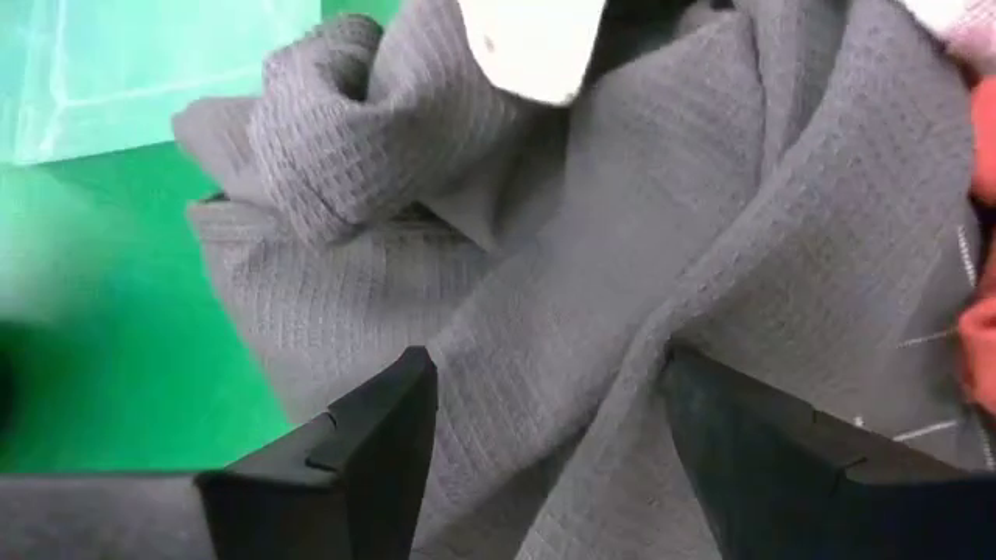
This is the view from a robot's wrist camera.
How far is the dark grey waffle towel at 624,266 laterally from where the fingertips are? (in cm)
It's 1.8 cm to the right.
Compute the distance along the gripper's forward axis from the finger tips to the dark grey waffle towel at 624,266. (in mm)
16 mm or so.
